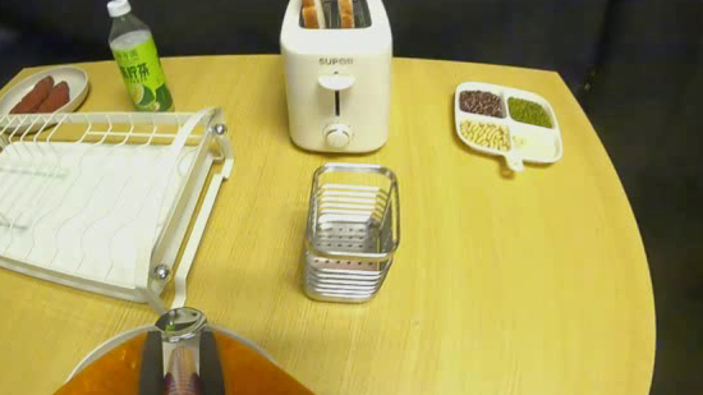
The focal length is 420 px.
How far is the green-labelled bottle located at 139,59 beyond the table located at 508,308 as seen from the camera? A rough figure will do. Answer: around 9 centimetres
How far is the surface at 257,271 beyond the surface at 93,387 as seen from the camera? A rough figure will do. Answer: around 32 centimetres
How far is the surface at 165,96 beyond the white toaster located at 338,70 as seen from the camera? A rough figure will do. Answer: around 12 centimetres
